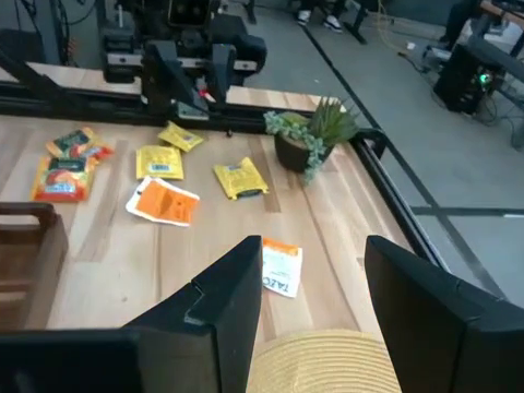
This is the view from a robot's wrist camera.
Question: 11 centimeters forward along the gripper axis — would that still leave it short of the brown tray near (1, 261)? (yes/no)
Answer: yes

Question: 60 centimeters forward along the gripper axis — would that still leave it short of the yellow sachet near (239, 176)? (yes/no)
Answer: no

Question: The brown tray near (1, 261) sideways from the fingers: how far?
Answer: From here, 30.1 centimeters left.

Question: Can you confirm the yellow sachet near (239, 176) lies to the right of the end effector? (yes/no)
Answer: no

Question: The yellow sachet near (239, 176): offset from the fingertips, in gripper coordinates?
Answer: It's 8.4 centimeters left, 11.0 centimeters down and 42.0 centimeters forward in the gripper's frame.

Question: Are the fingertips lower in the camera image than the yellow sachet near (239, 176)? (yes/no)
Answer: Yes.

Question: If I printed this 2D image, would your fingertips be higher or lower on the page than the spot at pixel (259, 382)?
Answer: The fingertips are higher in the 2D image.

